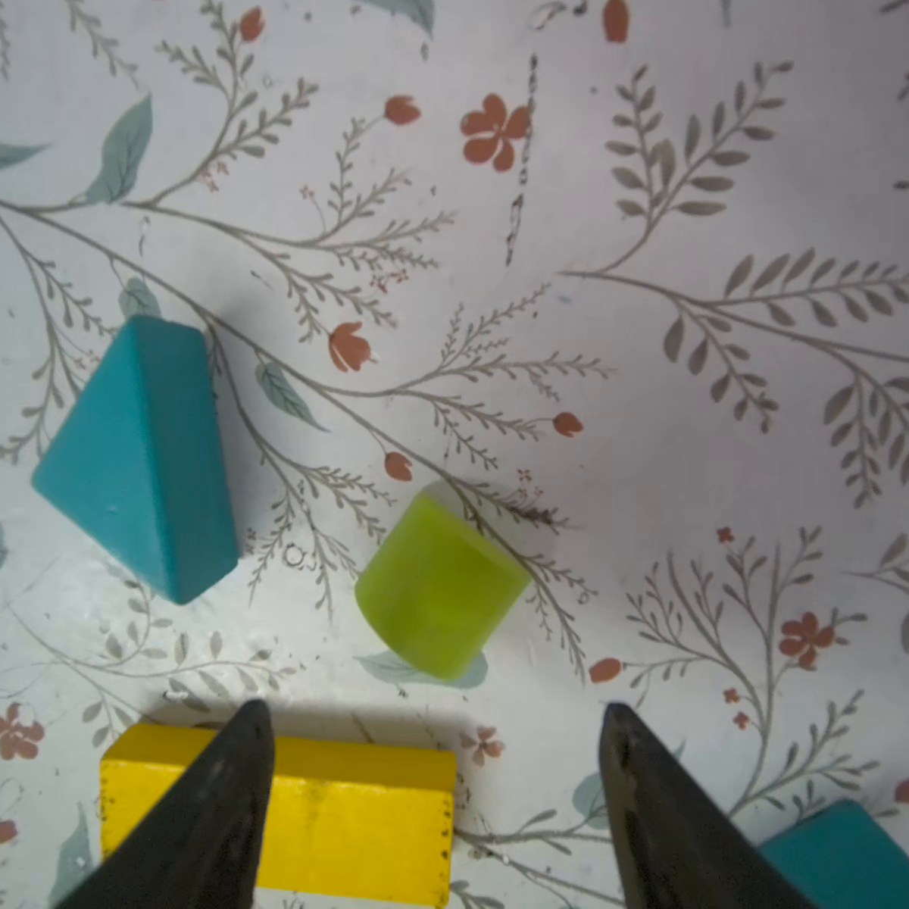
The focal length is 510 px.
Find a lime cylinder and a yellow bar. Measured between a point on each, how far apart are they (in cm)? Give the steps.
Lime cylinder: pixel (439, 585), depth ≈ 11.7 cm
Yellow bar: pixel (359, 816), depth ≈ 12.5 cm
Difference across the image ≈ 5.9 cm
Depth difference = 12.5 − 11.7 = 0.8 cm
Distance = √(difference across the image² + depth difference²) = √(5.9² + 0.8²) = 6.0 cm
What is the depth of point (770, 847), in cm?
13.4
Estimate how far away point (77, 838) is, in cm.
14.7
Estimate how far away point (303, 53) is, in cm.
12.5
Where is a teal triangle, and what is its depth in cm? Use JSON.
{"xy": [132, 468], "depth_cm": 10.7}
